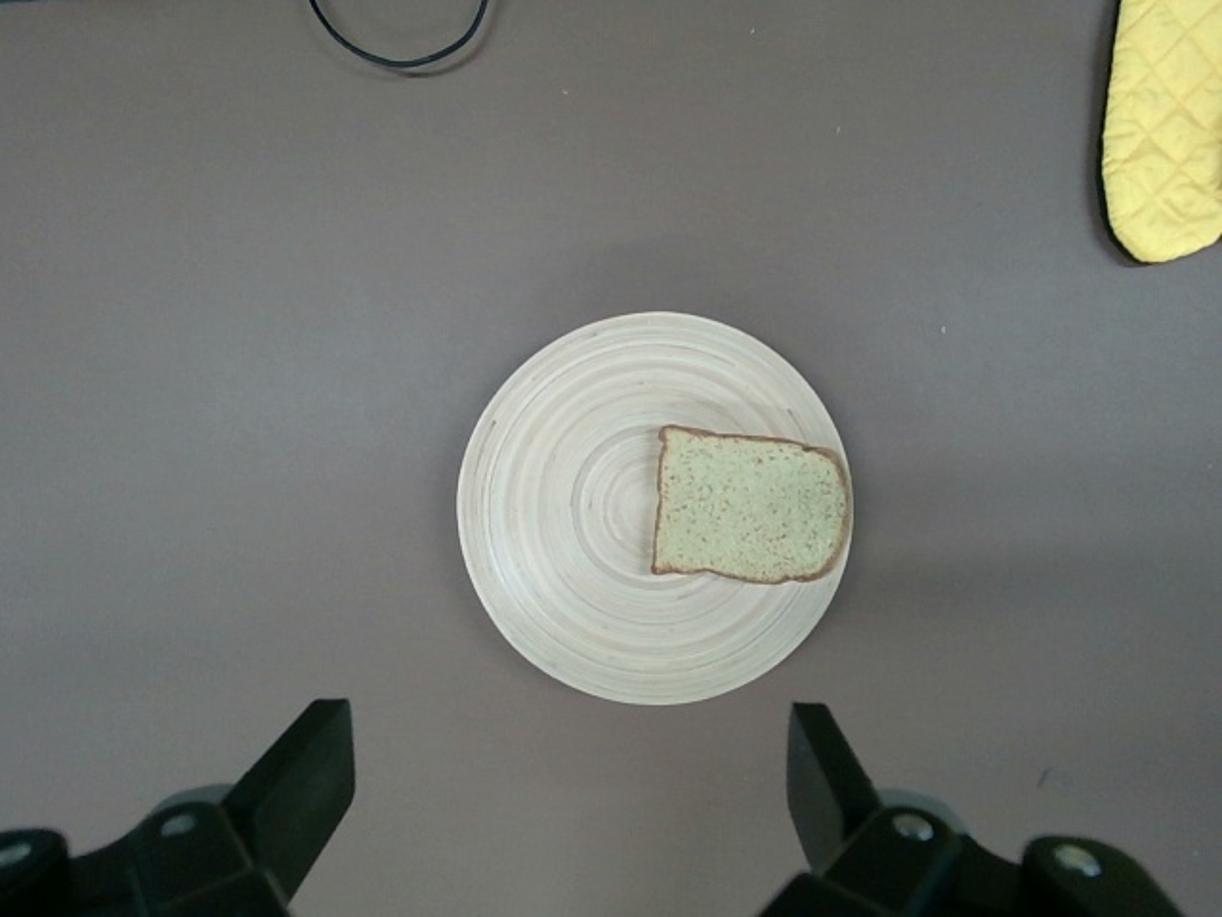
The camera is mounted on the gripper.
Prompt: Is the bread slice narrow enough relative to a 20 centimeters gripper opening?
Response: Yes.

Prompt: Pretend the robot grabs the plate at <558, 478> and brings it to the bread slice. Does the gripper carry it left or right in the frame?
Response: right

